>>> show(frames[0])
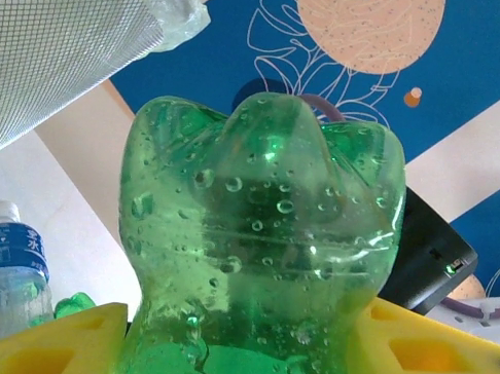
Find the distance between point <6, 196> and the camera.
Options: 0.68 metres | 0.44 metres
0.44 metres
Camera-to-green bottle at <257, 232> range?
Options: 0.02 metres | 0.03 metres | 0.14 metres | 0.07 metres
0.07 metres
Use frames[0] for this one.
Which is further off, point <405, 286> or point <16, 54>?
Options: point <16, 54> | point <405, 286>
point <16, 54>
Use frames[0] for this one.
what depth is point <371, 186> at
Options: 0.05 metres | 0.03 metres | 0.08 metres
0.08 metres
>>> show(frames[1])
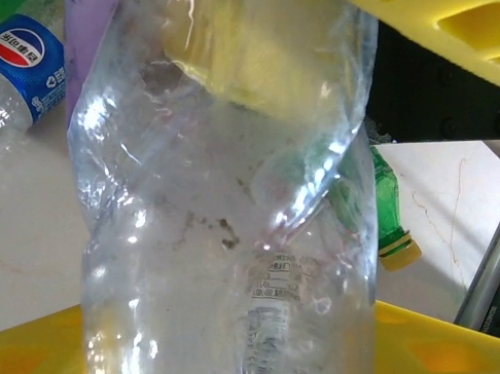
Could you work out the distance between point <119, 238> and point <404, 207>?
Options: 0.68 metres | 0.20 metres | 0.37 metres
0.37 metres
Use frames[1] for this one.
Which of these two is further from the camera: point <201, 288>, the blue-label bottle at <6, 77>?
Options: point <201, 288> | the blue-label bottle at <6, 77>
the blue-label bottle at <6, 77>
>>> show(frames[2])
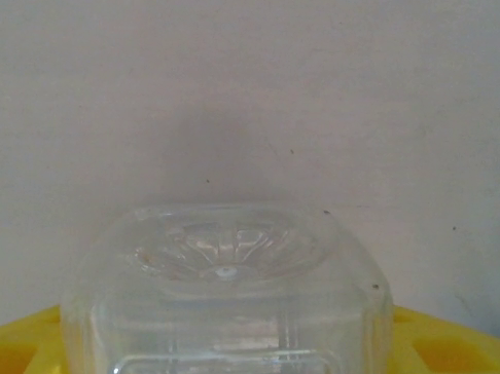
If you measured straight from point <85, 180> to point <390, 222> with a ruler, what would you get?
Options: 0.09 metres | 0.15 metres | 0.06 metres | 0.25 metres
0.09 metres
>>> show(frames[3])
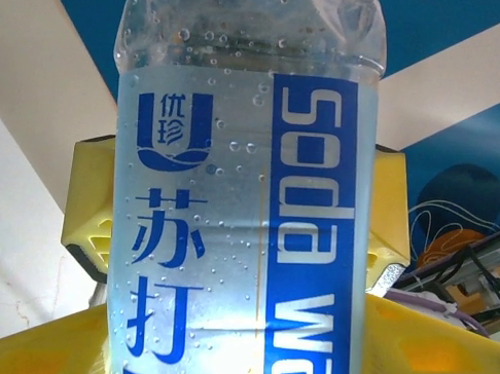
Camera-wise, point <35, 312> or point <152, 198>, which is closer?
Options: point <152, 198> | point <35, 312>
point <152, 198>
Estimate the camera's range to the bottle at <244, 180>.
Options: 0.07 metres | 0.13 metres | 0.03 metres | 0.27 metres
0.07 metres
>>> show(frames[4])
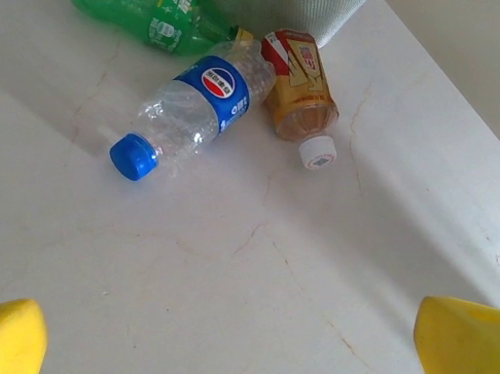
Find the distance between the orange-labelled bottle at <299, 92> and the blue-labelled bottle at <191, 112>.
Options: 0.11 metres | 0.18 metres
0.11 metres
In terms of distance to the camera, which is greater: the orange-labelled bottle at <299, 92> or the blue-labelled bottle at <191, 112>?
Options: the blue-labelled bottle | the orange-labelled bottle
the orange-labelled bottle
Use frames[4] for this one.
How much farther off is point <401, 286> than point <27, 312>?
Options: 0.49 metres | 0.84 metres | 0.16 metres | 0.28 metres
0.28 metres
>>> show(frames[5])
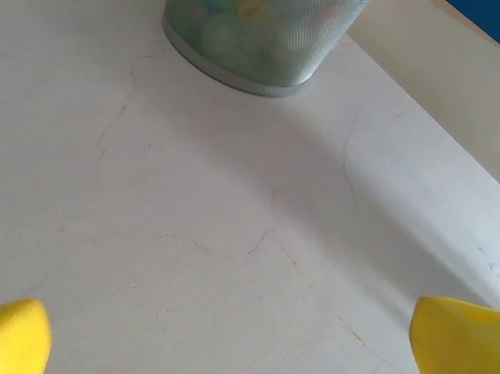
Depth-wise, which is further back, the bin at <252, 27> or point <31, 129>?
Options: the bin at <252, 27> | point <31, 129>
the bin at <252, 27>
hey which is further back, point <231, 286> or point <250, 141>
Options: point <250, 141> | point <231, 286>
point <250, 141>
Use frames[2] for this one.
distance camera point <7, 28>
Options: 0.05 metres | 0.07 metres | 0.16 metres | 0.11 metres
0.11 metres
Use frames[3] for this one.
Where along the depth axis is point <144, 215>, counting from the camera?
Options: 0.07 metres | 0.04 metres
0.07 metres
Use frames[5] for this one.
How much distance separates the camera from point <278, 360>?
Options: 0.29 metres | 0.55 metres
0.29 metres
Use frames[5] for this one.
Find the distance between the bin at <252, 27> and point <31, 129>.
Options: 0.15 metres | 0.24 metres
0.24 metres
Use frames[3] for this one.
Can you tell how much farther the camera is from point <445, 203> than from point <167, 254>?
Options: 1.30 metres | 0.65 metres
0.65 metres
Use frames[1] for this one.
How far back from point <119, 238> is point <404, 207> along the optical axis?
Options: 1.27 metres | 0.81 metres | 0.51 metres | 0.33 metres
0.33 metres
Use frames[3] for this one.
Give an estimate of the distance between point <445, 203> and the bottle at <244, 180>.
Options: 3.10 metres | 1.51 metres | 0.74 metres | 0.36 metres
0.74 metres
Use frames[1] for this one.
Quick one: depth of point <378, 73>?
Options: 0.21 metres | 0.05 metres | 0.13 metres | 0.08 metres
0.13 metres
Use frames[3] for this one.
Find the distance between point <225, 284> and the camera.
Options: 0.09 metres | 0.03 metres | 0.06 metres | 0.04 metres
0.06 metres
